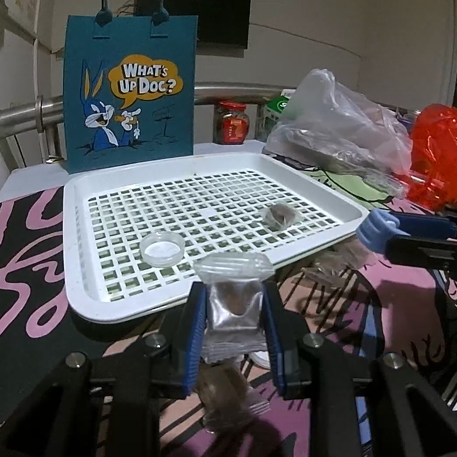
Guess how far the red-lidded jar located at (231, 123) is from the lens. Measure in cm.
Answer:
60 centimetres
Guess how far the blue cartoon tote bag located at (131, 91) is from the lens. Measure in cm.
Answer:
44 centimetres
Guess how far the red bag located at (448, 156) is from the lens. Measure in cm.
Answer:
37 centimetres
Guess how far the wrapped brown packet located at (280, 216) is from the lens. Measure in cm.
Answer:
28 centimetres
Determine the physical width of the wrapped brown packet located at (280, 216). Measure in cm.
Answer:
4 centimetres
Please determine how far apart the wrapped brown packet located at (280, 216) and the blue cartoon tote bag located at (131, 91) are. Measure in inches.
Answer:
15 inches
